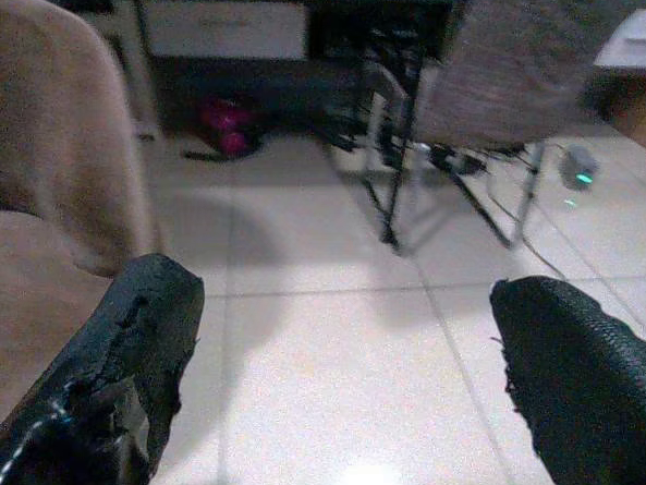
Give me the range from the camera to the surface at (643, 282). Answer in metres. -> about 1.137 metres
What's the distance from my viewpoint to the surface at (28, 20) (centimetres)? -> about 66.5 centimetres
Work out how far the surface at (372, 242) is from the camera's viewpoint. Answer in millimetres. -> about 1238 millimetres
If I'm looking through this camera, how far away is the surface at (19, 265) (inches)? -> about 26.3 inches
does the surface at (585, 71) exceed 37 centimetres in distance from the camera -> yes
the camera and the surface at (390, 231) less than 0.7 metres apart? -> no
